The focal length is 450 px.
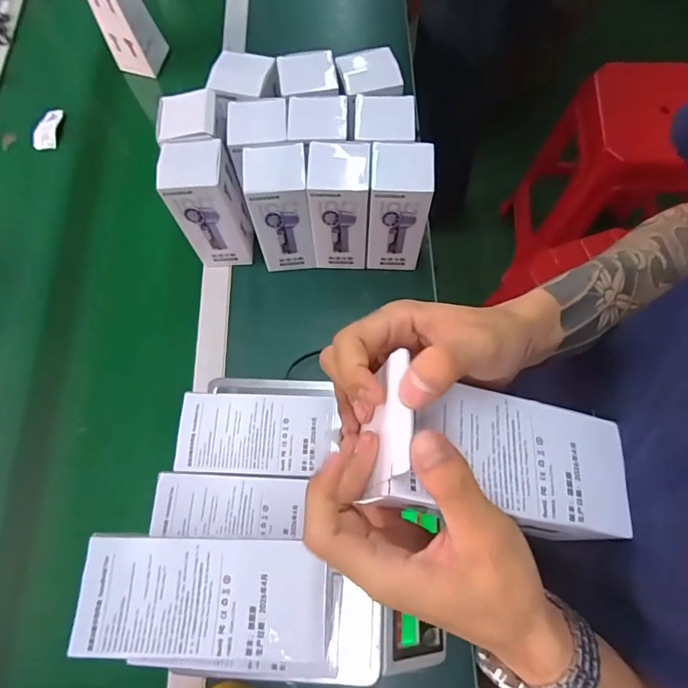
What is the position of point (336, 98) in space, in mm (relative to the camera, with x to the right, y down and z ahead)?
(-10, -301, 574)

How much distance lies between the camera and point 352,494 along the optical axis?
23.9 centimetres

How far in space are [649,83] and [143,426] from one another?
1288mm

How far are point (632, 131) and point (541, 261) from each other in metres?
0.47

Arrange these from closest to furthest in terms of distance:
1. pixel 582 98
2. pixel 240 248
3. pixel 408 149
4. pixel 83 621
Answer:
1. pixel 83 621
2. pixel 408 149
3. pixel 240 248
4. pixel 582 98

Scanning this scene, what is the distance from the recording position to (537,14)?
3.952ft

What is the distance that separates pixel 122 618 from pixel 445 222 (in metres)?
1.53

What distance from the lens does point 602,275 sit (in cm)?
30.6

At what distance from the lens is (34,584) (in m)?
0.56

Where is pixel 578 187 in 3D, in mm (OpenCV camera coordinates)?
(622, -412, 1217)

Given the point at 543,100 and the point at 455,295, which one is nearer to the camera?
the point at 543,100

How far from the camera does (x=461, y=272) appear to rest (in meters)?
1.65

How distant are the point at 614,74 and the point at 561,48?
0.35 metres

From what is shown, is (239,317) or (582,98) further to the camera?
(582,98)

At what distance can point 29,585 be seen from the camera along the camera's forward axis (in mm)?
561

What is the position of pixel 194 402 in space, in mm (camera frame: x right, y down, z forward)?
(-136, 54, 402)

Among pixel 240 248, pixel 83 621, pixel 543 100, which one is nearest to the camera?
pixel 83 621

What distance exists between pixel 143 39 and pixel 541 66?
109.5 cm

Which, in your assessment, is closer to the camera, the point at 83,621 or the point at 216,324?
the point at 83,621

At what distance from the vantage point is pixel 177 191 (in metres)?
0.53

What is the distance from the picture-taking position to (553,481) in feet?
0.83

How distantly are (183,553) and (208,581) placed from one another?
1.00 inches

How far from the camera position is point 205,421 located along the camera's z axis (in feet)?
1.29
